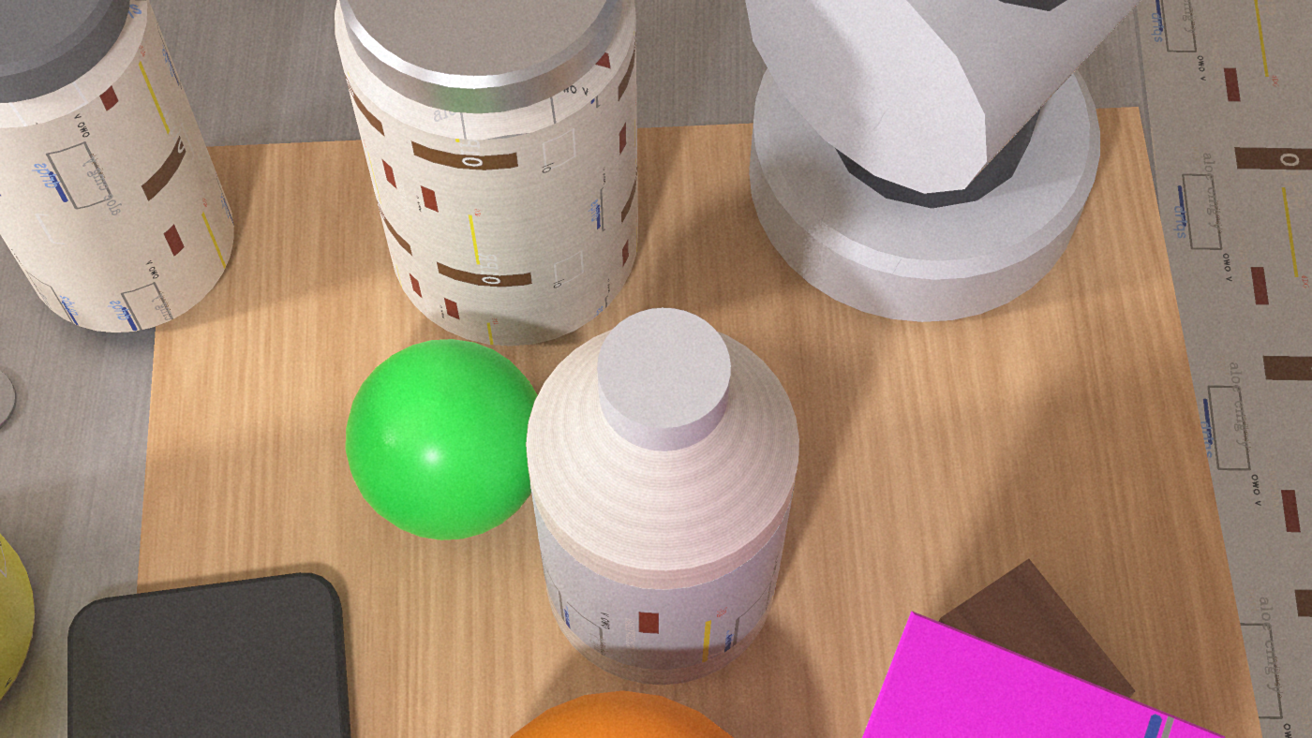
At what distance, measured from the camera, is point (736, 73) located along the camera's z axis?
0.62 m

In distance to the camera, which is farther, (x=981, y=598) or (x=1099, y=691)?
(x=981, y=598)

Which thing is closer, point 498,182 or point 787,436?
point 787,436

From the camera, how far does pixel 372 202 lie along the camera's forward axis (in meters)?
0.60

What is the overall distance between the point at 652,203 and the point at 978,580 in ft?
0.52

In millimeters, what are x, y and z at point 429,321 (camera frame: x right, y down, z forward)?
(-70, -15, 579)

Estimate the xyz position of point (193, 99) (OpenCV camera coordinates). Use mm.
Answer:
(-152, -89, 618)

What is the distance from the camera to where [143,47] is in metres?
0.48

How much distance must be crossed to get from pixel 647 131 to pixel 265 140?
0.12 metres

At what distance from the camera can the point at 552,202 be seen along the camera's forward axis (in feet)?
1.64

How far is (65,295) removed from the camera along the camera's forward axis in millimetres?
553

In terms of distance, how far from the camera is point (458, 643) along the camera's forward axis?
1.753ft

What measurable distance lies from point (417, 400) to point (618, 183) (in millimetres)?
82

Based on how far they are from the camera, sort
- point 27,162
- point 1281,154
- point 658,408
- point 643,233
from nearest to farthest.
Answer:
point 658,408 → point 27,162 → point 643,233 → point 1281,154

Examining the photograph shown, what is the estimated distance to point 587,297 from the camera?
0.56 meters

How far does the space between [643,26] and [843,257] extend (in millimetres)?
128

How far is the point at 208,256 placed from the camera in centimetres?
56.6
